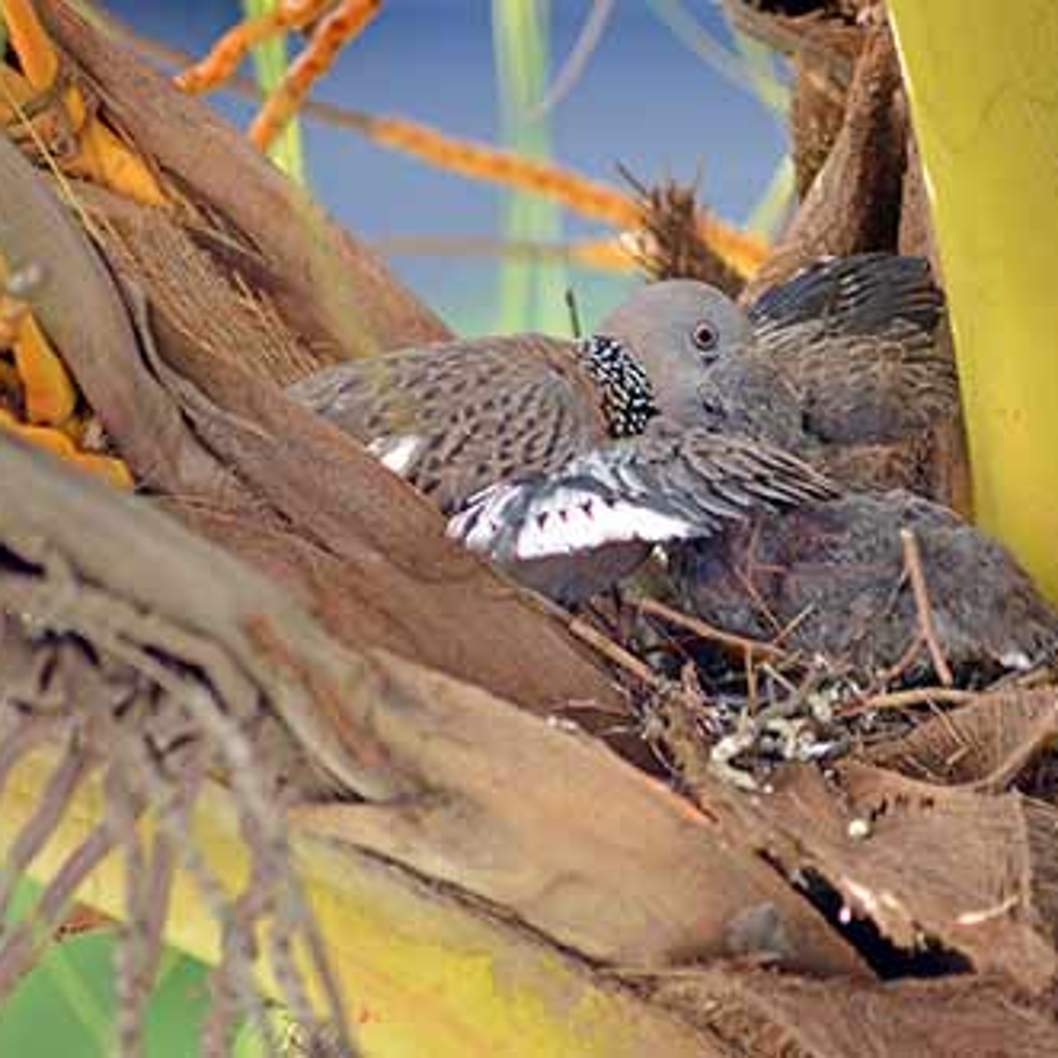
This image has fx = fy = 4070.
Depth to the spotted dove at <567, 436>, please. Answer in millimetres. 1182 millimeters.
